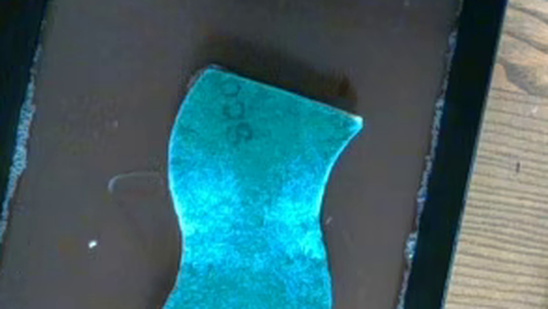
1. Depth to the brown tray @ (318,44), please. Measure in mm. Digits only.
274
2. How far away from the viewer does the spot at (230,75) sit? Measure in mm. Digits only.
260
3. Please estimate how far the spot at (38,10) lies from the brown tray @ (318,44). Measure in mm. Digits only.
114
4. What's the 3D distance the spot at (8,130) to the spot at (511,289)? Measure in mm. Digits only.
234
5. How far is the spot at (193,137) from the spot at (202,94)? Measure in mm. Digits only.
18
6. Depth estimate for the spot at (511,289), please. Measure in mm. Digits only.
284
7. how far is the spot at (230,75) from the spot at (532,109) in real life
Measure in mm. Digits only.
146
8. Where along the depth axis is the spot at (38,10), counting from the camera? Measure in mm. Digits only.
262
